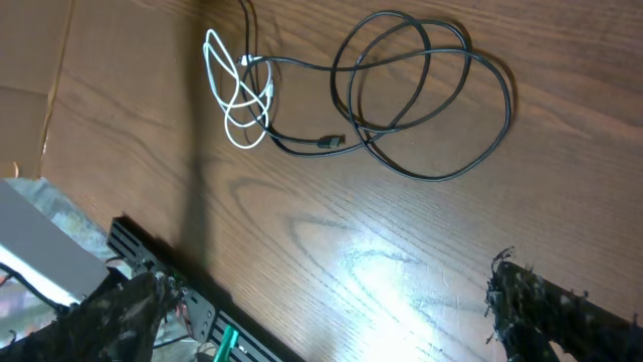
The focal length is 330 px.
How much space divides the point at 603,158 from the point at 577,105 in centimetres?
5.3

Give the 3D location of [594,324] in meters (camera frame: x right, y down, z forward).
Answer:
(0.052, 0.027, 0.060)

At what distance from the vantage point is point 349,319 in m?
0.407

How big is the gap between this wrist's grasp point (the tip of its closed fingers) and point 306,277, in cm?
35.4

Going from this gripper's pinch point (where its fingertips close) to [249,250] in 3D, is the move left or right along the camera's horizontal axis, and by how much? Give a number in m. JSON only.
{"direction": "left", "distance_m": 0.101}

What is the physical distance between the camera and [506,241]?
324mm

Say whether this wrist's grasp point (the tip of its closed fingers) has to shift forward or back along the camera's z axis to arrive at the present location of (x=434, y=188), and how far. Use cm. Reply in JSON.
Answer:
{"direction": "forward", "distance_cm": 26.2}

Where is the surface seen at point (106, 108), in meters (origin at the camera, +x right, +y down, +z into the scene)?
(-0.429, -0.144, 0.656)

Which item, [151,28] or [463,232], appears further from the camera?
[151,28]

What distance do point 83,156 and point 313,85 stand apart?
0.579 m

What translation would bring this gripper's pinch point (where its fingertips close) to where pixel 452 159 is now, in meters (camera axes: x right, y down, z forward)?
(0.144, -0.056, 0.253)

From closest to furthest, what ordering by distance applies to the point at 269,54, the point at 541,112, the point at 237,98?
the point at 541,112 < the point at 269,54 < the point at 237,98

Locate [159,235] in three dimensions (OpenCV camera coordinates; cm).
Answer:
(-28.6, 10.2, 58.3)

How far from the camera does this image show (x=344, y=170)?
16.06 inches

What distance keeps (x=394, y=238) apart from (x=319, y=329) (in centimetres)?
16.2

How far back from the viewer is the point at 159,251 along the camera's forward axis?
56.4 cm

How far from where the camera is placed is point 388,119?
38.0 centimetres

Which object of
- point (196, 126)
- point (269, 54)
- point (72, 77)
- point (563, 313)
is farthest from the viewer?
point (72, 77)

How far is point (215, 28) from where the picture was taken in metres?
0.510

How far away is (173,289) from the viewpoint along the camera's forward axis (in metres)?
0.505

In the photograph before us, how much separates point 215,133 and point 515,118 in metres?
0.406

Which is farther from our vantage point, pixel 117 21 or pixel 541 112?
pixel 117 21

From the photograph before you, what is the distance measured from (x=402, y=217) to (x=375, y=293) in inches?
3.86

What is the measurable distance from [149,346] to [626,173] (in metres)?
0.372

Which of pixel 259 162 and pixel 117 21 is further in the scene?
pixel 117 21

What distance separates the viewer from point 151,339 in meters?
0.090

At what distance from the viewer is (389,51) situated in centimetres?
37.9
